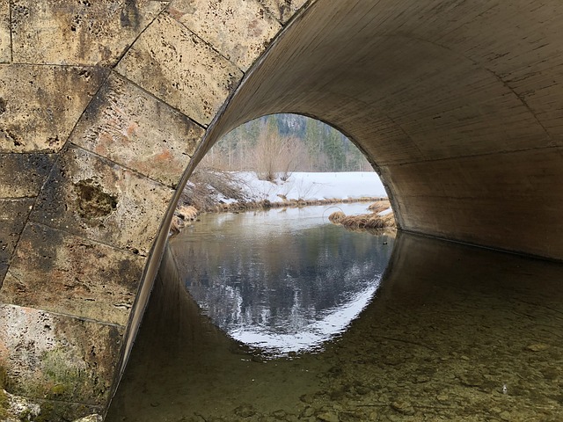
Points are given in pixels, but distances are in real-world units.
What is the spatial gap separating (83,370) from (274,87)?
4.90m

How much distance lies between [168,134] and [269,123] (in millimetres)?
43458

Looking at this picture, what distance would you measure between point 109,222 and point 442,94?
6.81 metres

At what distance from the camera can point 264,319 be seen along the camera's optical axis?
17.3 feet

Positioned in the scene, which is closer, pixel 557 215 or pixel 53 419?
pixel 53 419

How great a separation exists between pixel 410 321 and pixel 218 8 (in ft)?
13.1

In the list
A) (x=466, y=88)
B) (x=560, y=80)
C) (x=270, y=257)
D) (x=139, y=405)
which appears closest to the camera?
(x=139, y=405)

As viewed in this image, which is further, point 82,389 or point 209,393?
point 209,393

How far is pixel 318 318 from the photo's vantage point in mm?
5262

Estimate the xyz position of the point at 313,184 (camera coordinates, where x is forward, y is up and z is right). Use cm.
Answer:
(3641, 225, 269)

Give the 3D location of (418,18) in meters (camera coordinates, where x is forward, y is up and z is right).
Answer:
(5.18, 2.30, 1.63)

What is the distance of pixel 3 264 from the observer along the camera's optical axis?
259 cm

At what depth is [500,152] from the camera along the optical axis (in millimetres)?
8227

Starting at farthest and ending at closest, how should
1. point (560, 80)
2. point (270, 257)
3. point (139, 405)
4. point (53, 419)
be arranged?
point (270, 257) → point (560, 80) → point (139, 405) → point (53, 419)

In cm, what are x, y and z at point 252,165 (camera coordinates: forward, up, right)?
(3888, 406, -256)

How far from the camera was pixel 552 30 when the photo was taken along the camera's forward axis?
5.13 metres

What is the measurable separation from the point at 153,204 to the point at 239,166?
4067cm

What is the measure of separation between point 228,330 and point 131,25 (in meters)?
3.35

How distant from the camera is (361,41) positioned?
18.7 ft

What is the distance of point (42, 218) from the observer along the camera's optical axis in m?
2.60

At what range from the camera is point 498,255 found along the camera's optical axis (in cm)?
922

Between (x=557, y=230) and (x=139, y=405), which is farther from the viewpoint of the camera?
(x=557, y=230)

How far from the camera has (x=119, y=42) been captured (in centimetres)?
266
